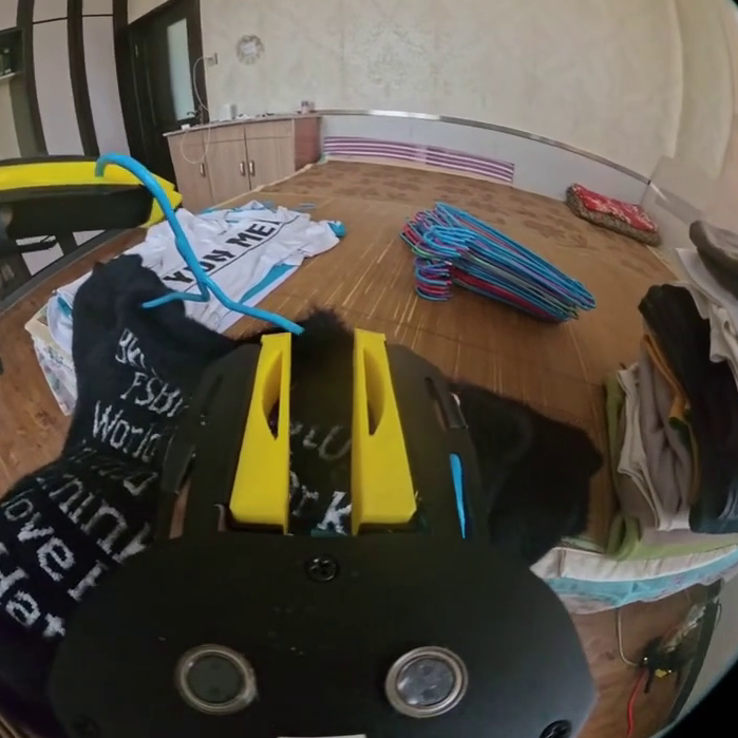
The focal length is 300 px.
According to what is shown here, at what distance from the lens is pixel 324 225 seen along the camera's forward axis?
2.541ft

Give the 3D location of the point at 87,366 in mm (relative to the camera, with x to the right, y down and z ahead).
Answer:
(-458, 10, 342)

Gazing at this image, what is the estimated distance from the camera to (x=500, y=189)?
1.586 meters

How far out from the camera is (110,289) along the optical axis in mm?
461

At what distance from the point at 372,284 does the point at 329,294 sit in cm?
10.1

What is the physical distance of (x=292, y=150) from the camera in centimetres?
156.5

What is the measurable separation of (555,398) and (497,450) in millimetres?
237

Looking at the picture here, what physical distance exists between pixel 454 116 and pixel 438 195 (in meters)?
0.909

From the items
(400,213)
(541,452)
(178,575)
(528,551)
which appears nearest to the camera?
(178,575)

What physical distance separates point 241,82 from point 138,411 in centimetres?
278.4

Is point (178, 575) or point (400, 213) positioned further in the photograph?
point (400, 213)

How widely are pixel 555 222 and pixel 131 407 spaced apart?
1795 millimetres

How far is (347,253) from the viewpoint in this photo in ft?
2.395

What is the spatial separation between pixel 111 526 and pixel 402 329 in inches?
19.90

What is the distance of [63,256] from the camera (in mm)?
1706

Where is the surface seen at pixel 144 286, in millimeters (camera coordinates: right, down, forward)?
(-466, -165, 482)

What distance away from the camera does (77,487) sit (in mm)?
193

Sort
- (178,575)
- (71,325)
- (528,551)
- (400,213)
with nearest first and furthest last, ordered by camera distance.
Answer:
(178,575) → (528,551) → (71,325) → (400,213)

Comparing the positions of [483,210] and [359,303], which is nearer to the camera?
[359,303]

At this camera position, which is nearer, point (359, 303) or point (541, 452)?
point (541, 452)

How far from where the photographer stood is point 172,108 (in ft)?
5.740

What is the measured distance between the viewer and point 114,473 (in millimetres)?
233

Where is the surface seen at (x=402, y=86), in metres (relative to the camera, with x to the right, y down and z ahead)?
(0.320, -1.898, 1.441)
